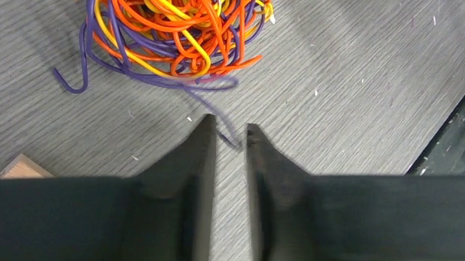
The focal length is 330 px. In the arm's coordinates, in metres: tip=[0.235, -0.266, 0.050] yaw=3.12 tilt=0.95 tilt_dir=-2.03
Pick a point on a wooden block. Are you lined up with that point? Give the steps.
Wooden block: at (21, 168)
Where the gripper would land if lowered vertically: (193, 117)
Gap right in the picture ~ -0.081 m
Gap up in the picture ~ -0.014 m
Picture right, in the arm's axes = (cos(yaw), sin(yaw)) = (cos(3.12), sin(3.12)) = (-1.000, 0.022)
Picture up, in the arm's axes = (-sin(yaw), cos(yaw)) = (-0.022, -1.000)
Move = gap right * picture right + gap up * picture up = -0.081 * (-1.000, 0.022) + (-0.014) * (-0.022, -1.000) = (0.081, 0.012) m
Target = tip + move = (0.235, -0.266) + (0.081, 0.012) = (0.316, -0.254) m
Distance to move = sqrt(0.081**2 + 0.012**2) = 0.082 m
Lined up (within 0.02 m)? 0.082 >= 0.02, so no
